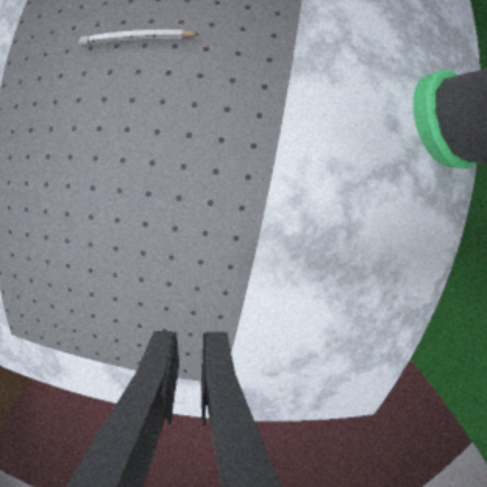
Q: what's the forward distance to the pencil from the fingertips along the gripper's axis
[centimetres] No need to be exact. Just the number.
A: 9
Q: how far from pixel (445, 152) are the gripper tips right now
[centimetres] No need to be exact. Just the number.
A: 24
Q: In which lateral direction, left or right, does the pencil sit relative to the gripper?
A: left
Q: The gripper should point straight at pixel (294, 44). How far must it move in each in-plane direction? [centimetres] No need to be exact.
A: right by 7; up by 17
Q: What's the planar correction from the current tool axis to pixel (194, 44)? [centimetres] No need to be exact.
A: left by 0; up by 17
